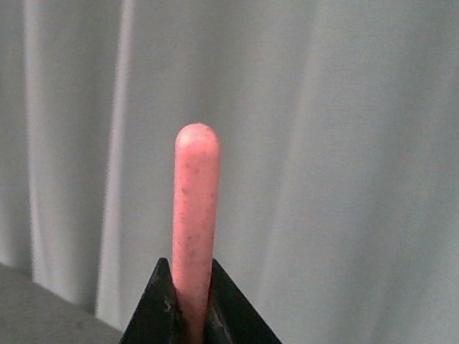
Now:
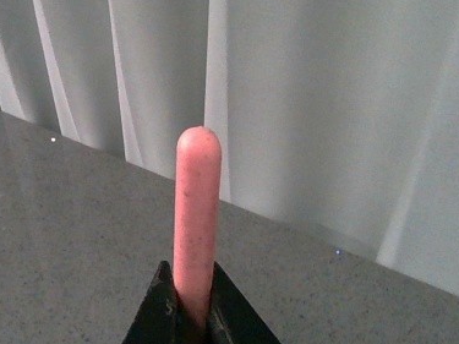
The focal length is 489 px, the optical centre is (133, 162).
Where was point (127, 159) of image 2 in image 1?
[35, 279]
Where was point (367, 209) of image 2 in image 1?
out of view
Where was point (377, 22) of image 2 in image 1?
[231, 202]
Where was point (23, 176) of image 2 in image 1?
out of view
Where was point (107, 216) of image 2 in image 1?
[9, 336]
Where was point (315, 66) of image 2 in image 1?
hidden
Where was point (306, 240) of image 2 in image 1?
out of view
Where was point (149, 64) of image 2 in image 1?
[59, 206]
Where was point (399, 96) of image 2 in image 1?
[246, 259]
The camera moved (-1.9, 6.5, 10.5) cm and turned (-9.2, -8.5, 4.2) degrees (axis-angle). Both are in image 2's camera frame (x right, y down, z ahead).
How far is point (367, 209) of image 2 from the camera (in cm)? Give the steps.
Same point in image 1: out of view, so can't triangulate
Estimated depth ≈ 47.8 cm
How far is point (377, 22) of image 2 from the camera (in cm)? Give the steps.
Same point in image 1: (231, 202)
Lens distortion: small
Without the rotation = (231, 202) rotated by (9.2, 8.5, -4.2) degrees = (309, 113)
Shift in y = 113 - 22 = 91 px
Pixels from centre = 113 - 162 = -49 px
Depth = (focal length × move down - pixels from centre × move ahead) / shift = (489 × 6.5 - (-49) × 10.5) / 91 = (3178.5 - (-514.5)) / 91 = 3693 / 91 = 40.6 cm
